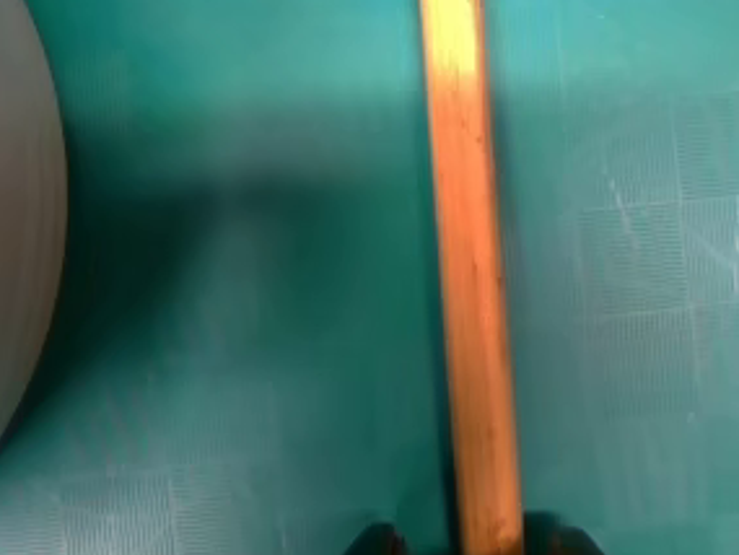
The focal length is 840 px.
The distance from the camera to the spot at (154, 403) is four inches.
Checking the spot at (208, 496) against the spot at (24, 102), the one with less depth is the spot at (24, 102).
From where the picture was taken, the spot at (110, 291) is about four inches away.
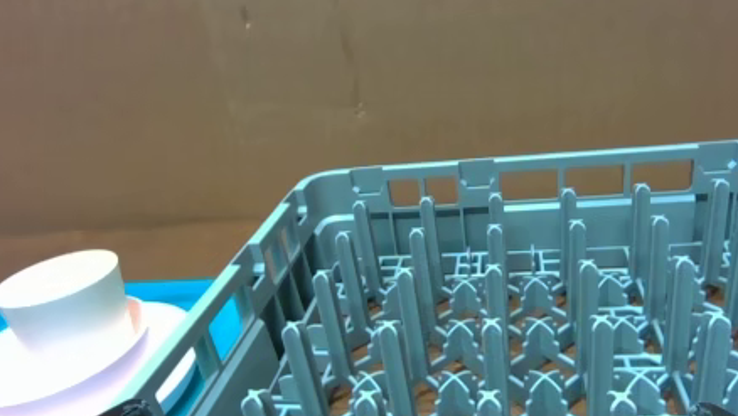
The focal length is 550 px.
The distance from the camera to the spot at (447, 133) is twenty-three inches.
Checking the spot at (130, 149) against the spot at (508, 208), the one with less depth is the spot at (508, 208).
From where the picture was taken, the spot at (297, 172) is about twenty-five inches away.
